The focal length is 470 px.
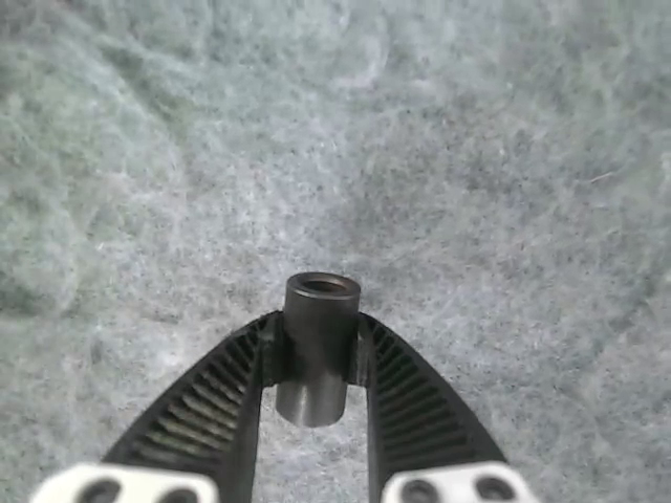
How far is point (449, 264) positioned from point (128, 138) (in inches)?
4.05

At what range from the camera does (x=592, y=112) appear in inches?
5.24

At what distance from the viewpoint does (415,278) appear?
0.483 feet

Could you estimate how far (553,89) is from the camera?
5.21 inches

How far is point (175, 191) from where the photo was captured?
0.468 ft

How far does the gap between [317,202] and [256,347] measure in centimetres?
5.0

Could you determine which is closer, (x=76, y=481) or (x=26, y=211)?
(x=76, y=481)

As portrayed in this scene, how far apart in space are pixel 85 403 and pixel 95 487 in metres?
0.104

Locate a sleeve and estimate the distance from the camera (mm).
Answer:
[315, 362], 119 mm

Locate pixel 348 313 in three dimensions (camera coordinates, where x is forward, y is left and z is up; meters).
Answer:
(0.119, -0.001, -0.016)

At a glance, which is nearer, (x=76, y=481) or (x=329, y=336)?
(x=76, y=481)

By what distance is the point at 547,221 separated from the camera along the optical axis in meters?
0.142

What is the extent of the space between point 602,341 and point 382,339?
7.8cm

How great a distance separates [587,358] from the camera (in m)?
0.151

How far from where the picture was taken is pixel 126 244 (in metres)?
0.147

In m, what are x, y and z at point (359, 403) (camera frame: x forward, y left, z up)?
(0.157, -0.004, -0.051)

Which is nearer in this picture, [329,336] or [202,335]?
[329,336]

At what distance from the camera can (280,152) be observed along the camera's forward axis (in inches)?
5.47
